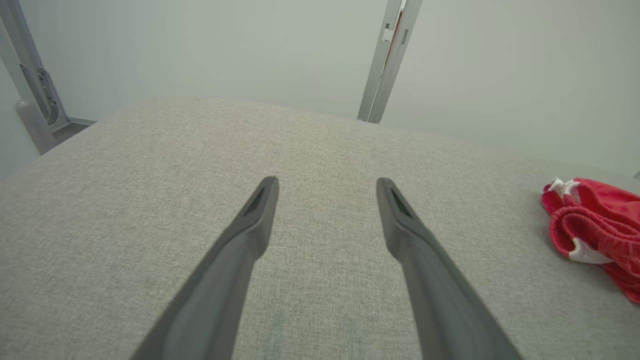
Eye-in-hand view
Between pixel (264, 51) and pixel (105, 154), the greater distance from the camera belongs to pixel (264, 51).
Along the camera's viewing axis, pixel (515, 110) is 703 millimeters out.
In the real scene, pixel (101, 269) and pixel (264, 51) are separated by 635 millimeters, point to point.
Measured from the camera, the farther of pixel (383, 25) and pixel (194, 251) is pixel (383, 25).
